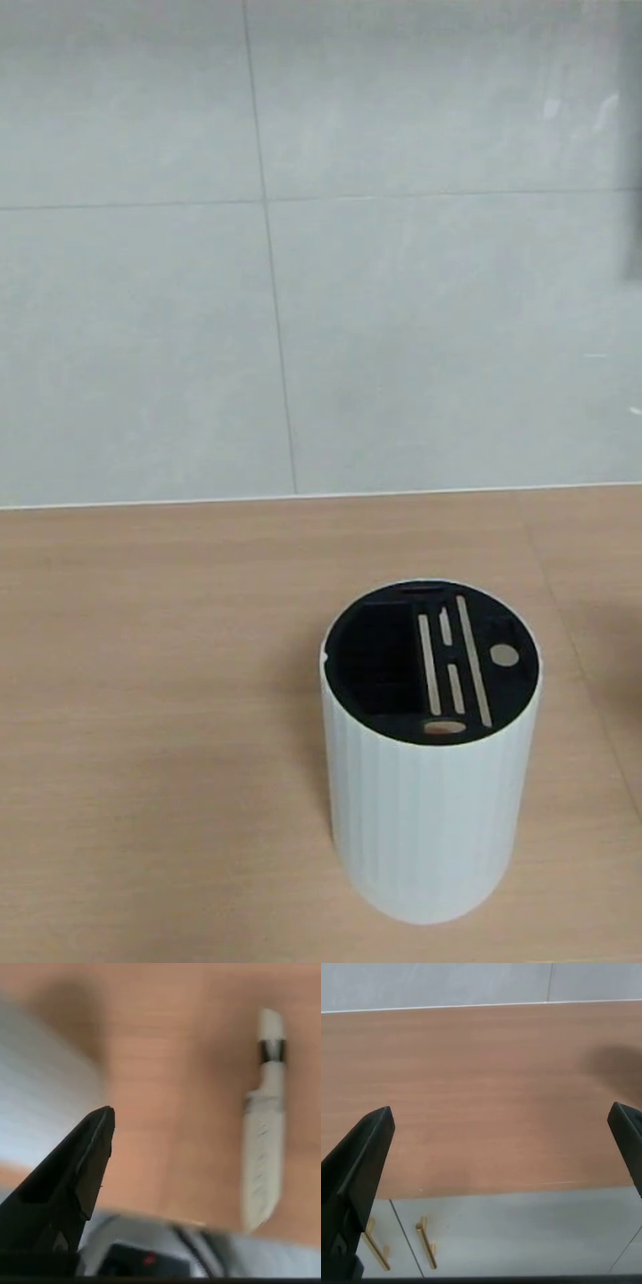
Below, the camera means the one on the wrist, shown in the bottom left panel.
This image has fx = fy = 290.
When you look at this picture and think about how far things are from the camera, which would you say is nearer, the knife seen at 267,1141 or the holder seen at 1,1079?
holder

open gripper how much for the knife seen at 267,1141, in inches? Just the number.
1.7

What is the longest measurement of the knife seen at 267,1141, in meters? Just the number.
0.262

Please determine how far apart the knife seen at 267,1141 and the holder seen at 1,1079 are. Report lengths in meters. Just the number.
0.258

